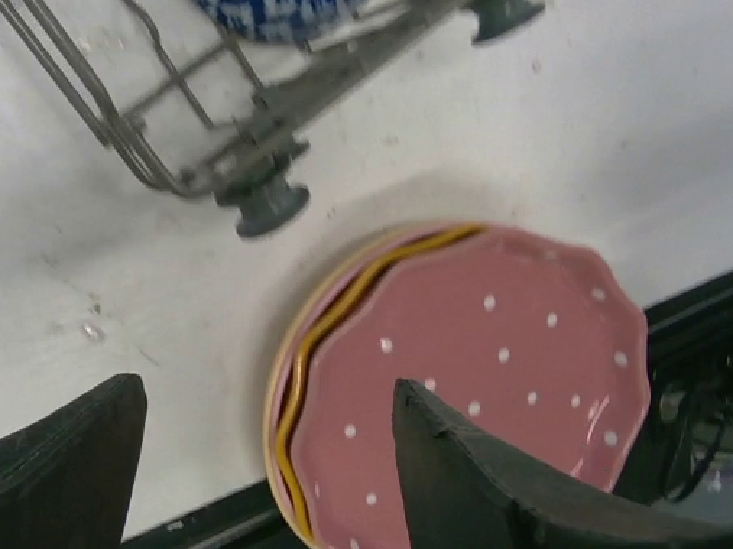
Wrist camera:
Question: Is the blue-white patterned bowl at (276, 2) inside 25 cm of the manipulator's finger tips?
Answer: yes

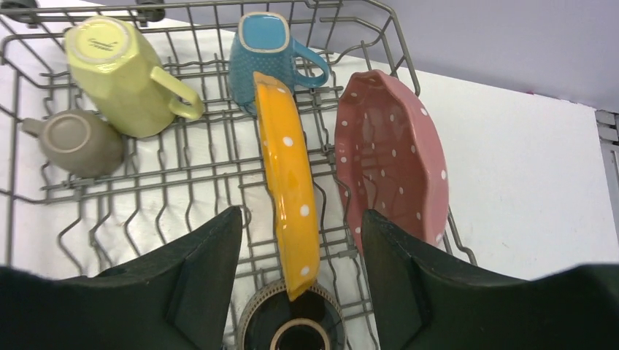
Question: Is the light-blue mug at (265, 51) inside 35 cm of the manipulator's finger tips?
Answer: yes

